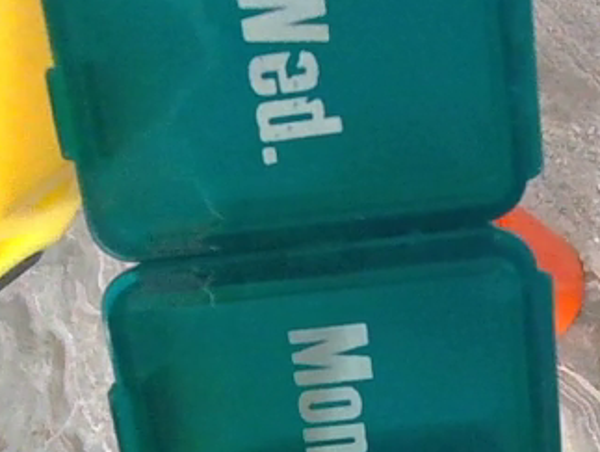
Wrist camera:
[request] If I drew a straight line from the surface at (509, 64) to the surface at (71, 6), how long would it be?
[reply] 3.7 cm
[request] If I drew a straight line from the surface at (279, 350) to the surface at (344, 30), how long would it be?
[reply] 2.8 cm
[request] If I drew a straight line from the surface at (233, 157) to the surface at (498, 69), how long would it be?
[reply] 2.3 cm
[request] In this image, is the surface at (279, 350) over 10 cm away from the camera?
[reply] Nope
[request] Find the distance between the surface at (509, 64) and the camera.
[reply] 6.0 cm
